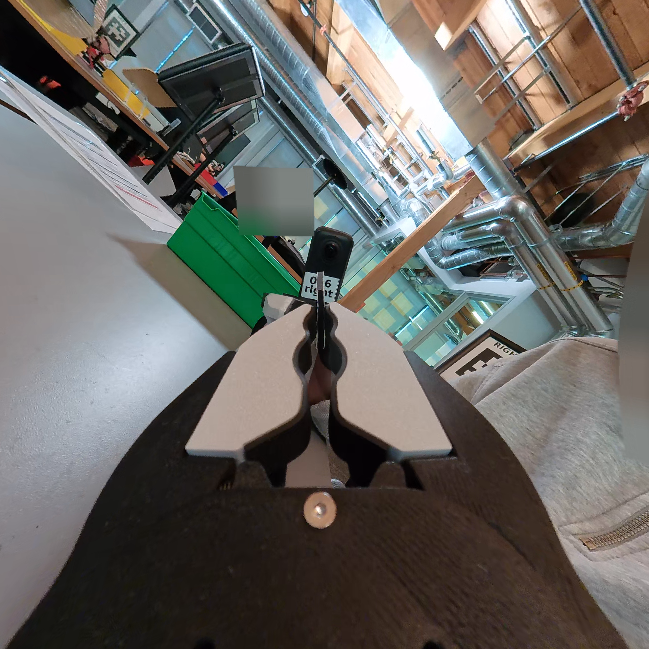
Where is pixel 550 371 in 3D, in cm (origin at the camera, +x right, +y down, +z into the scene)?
(24.2, 5.0, 29.2)

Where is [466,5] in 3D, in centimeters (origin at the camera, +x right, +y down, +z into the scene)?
(106.4, -238.1, 203.3)

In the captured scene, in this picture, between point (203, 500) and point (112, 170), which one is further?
point (112, 170)

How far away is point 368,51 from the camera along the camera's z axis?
3520 millimetres

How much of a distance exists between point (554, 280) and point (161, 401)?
10.613 ft

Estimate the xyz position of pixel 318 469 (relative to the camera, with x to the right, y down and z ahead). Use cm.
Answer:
(-0.6, 15.4, 29.0)

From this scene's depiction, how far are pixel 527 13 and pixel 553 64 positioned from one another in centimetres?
42.1

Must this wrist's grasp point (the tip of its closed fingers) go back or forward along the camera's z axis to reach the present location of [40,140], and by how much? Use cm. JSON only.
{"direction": "forward", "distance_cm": 20.4}

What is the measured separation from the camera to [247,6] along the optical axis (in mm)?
3929

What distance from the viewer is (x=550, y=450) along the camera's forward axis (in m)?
0.236

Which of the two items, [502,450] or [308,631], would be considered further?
[502,450]

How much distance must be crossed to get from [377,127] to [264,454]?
5.696m

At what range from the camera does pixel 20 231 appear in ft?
0.659

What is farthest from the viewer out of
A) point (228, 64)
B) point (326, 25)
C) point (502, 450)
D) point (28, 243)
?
point (326, 25)

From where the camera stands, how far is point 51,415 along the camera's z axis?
12.8cm

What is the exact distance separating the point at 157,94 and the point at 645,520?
304.1 cm

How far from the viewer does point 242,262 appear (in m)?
0.435

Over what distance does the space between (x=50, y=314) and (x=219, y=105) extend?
1.152 metres

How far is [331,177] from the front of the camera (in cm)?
323.4

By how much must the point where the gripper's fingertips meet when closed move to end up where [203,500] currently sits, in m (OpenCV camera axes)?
(-0.021, 0.042, -0.093)

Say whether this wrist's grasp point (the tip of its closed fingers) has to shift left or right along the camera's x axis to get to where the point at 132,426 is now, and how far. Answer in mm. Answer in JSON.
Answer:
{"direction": "left", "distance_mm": 109}

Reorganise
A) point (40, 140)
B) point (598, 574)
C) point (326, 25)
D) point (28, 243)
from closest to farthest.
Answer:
point (598, 574) → point (28, 243) → point (40, 140) → point (326, 25)

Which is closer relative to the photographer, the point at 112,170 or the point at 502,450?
the point at 502,450

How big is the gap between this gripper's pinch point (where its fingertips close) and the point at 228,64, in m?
1.152

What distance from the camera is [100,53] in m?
2.188

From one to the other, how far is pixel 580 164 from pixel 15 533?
3.897m

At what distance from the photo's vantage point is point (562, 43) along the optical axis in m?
2.074
